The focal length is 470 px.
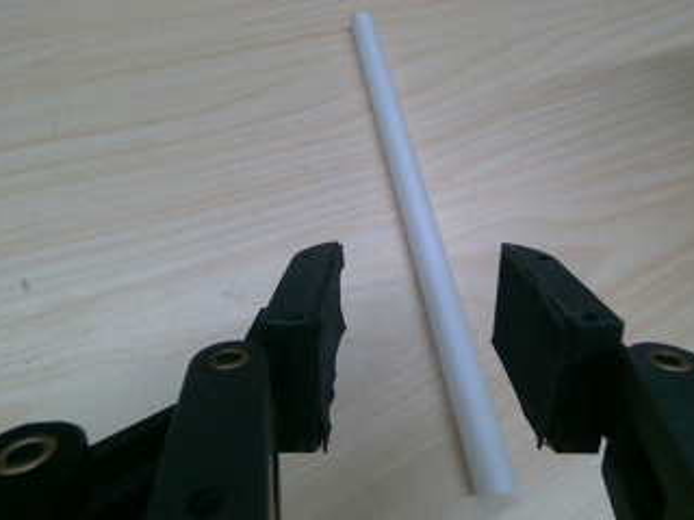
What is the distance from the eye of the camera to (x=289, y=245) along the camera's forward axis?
18.2 cm

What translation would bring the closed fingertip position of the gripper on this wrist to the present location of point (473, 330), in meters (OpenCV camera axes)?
(0.028, 0.018, 0.055)

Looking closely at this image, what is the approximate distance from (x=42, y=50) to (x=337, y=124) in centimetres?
14.4

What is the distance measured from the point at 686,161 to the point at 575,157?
2.23 inches

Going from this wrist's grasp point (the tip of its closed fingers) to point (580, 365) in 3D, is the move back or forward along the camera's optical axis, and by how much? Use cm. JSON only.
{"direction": "back", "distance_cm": 3.9}

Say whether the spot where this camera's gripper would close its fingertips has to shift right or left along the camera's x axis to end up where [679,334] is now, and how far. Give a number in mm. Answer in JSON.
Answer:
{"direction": "right", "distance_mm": 108}

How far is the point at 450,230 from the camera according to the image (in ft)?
0.616

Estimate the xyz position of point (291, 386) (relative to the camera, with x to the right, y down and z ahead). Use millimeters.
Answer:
(-9, 21, 78)

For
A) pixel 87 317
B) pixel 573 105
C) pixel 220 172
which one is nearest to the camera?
pixel 87 317

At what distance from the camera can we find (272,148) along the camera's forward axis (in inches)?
8.11

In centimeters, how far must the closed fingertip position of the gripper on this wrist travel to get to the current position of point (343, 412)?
6.0

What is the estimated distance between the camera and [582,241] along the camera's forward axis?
0.616 feet

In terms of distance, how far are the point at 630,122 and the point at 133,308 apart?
239mm

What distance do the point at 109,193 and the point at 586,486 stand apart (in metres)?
0.200

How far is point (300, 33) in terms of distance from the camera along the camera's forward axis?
24.6 centimetres

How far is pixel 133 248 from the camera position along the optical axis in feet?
0.587

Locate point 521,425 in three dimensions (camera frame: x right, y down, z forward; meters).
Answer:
(0.057, 0.055, 0.150)

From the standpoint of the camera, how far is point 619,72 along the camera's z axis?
0.800 feet

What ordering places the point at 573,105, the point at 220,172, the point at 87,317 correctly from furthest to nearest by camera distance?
1. the point at 573,105
2. the point at 220,172
3. the point at 87,317

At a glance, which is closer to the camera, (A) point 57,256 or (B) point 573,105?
(A) point 57,256

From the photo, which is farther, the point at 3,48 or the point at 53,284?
the point at 3,48

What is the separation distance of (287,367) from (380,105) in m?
0.165

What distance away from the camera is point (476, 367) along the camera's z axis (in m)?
0.156

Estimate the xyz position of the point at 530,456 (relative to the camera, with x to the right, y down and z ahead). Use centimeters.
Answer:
(5.9, 6.3, 14.6)

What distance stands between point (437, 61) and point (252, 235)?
137 mm

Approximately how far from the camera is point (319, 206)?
0.191m

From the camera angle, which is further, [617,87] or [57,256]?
[617,87]
